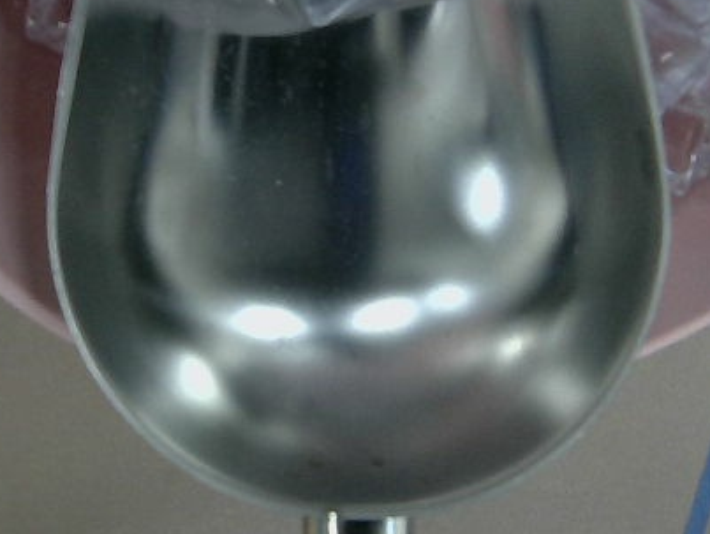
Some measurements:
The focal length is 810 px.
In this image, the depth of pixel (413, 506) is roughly 126 millimeters.
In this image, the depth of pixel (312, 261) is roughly 147 millimeters.
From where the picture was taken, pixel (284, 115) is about 152 millimeters away.
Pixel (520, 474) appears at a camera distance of 135 millimeters.
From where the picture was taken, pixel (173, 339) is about 137 millimeters away.
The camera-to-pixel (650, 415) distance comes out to 315 millimeters.
